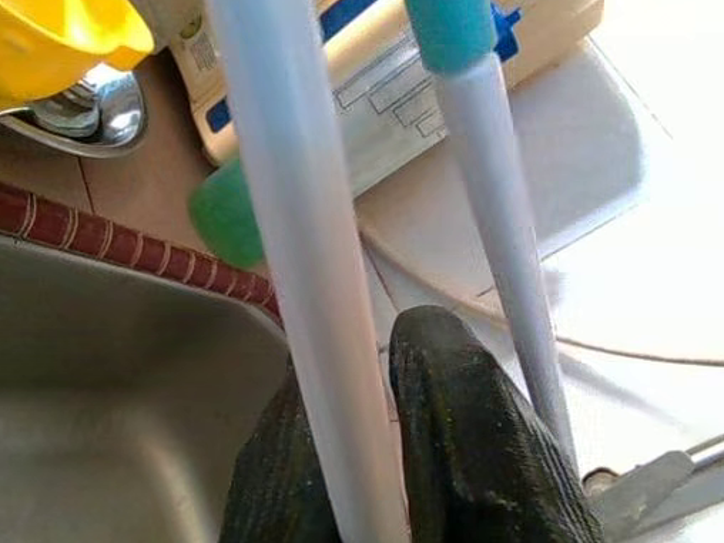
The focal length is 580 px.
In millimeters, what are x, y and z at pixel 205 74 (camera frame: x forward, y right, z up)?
(361, -100, 126)

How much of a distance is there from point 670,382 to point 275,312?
269 millimetres

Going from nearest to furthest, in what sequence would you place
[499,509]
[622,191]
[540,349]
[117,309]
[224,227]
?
[499,509], [540,349], [117,309], [224,227], [622,191]

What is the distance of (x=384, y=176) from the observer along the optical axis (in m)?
0.329

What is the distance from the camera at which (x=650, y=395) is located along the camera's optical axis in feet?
1.287

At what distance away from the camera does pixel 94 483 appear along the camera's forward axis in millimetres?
357

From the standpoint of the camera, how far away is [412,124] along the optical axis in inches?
12.01

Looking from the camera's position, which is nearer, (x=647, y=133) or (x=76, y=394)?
(x=76, y=394)

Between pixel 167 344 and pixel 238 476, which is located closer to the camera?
pixel 238 476

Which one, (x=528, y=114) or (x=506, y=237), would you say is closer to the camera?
(x=506, y=237)

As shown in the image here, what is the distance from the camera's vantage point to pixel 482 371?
2.93 inches

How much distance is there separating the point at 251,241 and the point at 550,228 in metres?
0.235

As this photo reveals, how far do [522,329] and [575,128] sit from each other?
0.417 metres

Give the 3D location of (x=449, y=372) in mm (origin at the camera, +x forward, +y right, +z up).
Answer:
(75, 11, -13)

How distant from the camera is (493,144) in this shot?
7.0 centimetres

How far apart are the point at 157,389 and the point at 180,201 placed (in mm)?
135

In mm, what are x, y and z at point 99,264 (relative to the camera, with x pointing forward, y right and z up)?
(259, -122, 3)

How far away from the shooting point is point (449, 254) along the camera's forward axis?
0.465 metres

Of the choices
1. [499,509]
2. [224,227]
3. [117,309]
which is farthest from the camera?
[224,227]

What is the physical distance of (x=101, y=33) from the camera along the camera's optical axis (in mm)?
240

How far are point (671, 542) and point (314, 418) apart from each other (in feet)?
1.341

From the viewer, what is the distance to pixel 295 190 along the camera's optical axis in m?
0.050

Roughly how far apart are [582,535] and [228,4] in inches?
2.29
